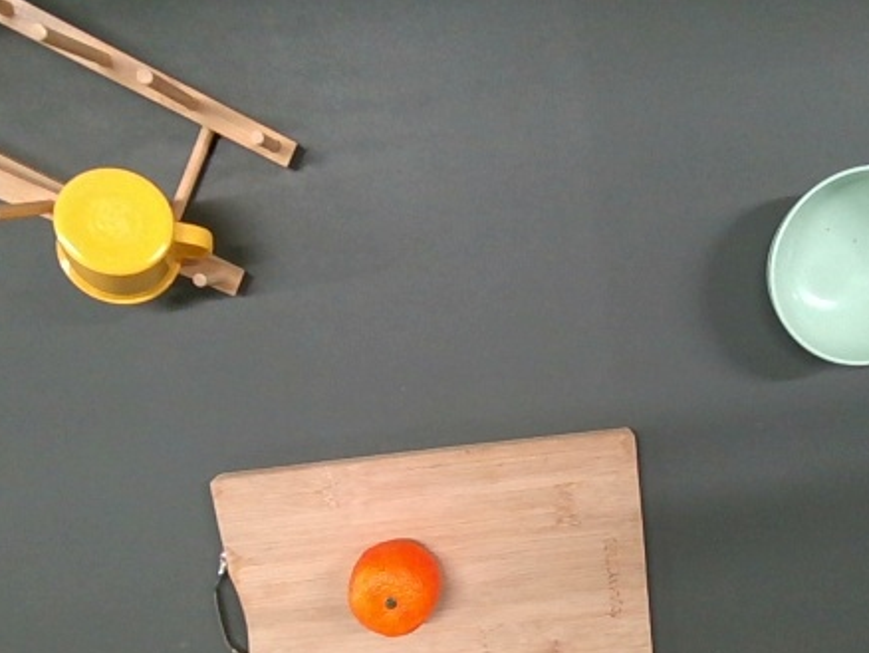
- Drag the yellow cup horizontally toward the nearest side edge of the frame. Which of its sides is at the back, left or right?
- Right
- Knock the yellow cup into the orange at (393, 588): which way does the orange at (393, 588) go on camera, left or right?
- Right
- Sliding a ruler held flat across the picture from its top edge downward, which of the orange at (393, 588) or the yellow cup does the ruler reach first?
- The yellow cup
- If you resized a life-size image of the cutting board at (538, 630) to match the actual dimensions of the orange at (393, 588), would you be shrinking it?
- Yes
